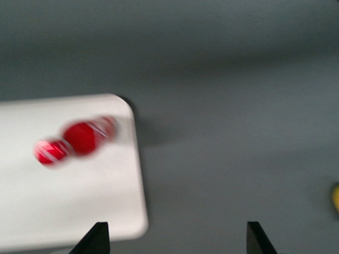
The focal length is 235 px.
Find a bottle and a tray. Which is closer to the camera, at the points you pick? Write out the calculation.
Bottle: pixel (81, 138), depth ≈ 26.7 cm
Tray: pixel (65, 200), depth ≈ 42.5 cm
Depths: 26.7 < 42.5
Closer: bottle
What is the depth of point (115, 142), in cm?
41.0
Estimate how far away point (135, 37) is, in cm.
38.0
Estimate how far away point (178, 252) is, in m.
0.47
